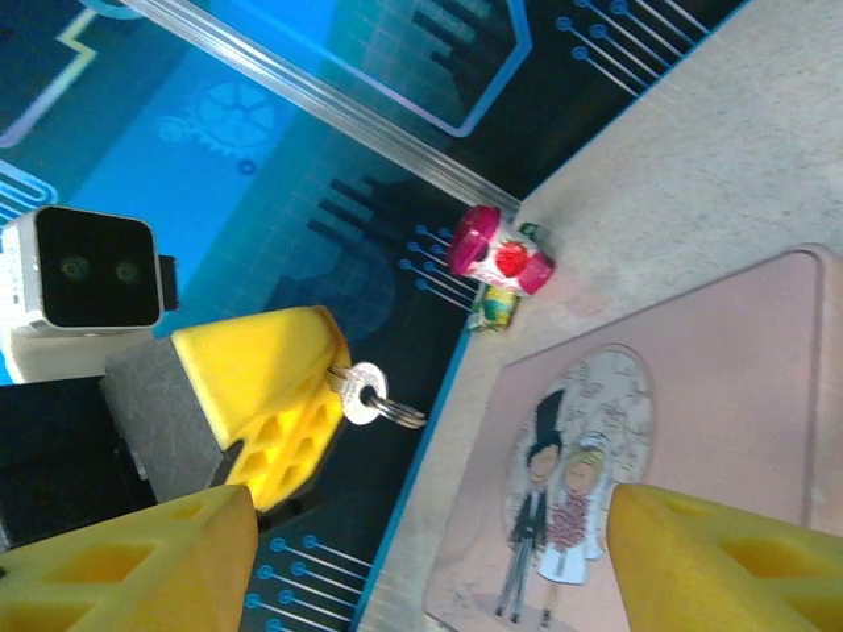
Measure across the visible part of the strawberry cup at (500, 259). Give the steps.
Physical size ≈ 7.4 cm
Edges: (492, 285), (511, 227)
Apparent size = sqrt((511 - 492)^2 + (285 - 227)^2) = 61 px
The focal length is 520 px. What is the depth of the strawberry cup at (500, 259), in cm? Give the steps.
Distance from the camera = focal length * physical size / apparent size = 520 * 7.4 / 61 = 63.1 cm
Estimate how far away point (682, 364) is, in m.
0.215
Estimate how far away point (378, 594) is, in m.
0.629
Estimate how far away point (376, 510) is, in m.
0.752
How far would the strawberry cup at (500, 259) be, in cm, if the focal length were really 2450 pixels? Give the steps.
Distance from the camera = focal length * physical size / apparent size = 2450 * 7.4 / 61 = 297.2 cm
